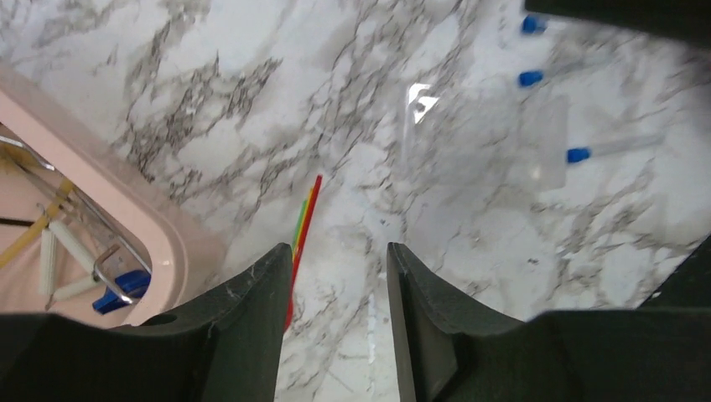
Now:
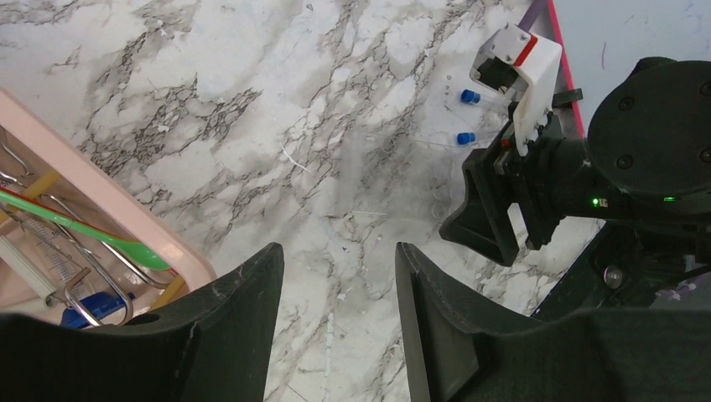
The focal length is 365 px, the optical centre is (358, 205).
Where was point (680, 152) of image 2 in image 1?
moved
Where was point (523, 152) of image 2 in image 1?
moved
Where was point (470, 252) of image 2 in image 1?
[547, 220]
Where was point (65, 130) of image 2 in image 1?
[109, 123]
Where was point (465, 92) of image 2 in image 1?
[526, 22]
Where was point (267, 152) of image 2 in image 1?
[292, 123]
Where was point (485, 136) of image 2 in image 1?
[559, 71]
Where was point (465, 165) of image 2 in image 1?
moved
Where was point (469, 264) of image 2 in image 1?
[546, 234]
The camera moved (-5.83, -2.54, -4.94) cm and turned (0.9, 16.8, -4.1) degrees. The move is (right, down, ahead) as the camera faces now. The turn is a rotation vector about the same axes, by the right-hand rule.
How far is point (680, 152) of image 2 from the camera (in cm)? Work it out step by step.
Match in image 1: it moved, so can't triangulate
Depth by eye ≈ 15.0 cm
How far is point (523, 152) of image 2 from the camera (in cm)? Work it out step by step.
Match in image 1: it moved, so can't triangulate
Depth by eye ≈ 25.0 cm
